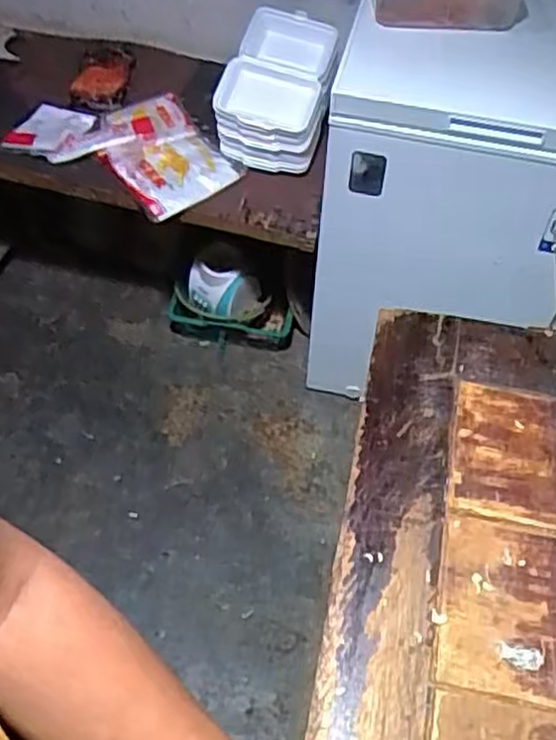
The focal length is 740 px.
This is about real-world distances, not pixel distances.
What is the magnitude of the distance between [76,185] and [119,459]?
2.027 feet

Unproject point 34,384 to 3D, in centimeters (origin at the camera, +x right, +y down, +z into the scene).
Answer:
(-58.3, 3.3, 182.0)

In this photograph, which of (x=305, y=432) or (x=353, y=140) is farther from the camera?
(x=305, y=432)

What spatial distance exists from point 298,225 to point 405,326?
0.692m

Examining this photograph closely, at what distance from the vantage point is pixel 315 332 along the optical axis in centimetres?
167.6

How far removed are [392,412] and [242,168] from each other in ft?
3.023

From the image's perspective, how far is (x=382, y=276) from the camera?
59.29 inches

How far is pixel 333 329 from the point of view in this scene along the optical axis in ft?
5.471

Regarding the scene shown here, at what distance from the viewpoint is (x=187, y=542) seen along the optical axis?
5.248 ft

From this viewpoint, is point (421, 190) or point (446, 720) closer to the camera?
point (446, 720)

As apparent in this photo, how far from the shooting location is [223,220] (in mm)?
1504

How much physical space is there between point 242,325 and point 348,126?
0.691m

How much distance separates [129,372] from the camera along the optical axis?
1826mm

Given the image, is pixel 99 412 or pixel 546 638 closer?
pixel 546 638

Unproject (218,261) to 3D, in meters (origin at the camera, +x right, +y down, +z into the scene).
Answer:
(-0.138, -0.256, 1.725)

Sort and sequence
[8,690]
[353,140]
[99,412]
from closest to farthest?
[8,690]
[353,140]
[99,412]

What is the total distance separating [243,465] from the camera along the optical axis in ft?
5.651

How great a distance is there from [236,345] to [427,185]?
0.774m

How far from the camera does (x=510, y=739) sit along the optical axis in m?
0.571

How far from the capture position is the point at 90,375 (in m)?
1.823

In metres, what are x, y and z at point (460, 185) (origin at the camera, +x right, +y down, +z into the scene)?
(0.321, -0.324, 1.261)

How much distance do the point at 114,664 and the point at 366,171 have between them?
103.8 centimetres

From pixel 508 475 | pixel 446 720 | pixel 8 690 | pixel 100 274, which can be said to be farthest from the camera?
pixel 100 274
